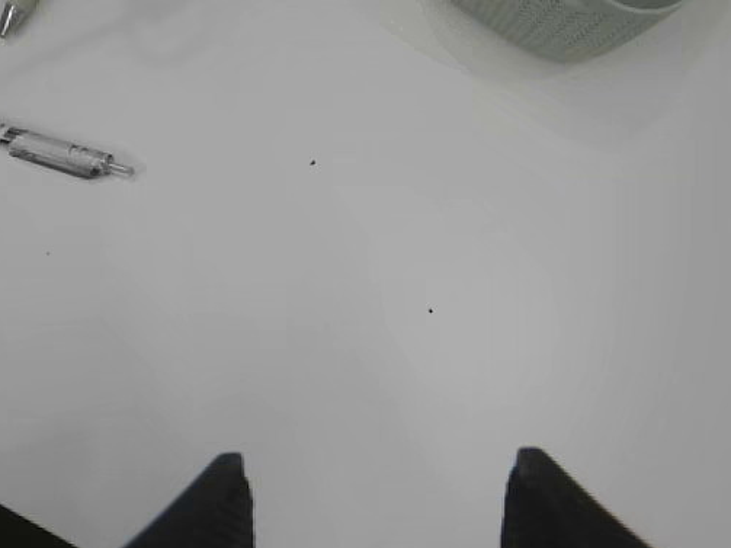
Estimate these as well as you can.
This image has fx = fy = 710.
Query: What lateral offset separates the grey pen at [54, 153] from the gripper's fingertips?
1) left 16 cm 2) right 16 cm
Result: 1
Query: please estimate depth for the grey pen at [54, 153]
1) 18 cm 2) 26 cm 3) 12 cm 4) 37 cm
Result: 4
